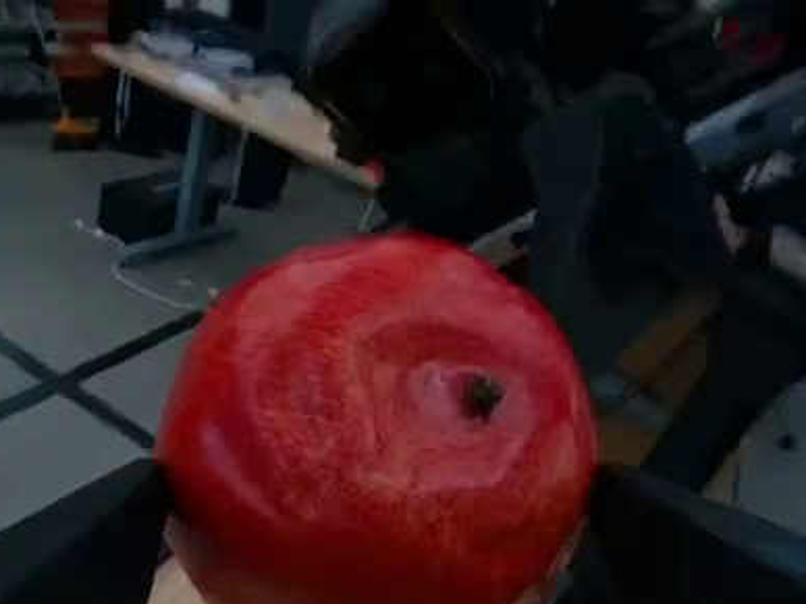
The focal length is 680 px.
Relative to the gripper, how far over to the left or right is the red apple located at x=377, y=443? Answer in metres. Return JSON. Count left as positive.
=> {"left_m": 0.003}
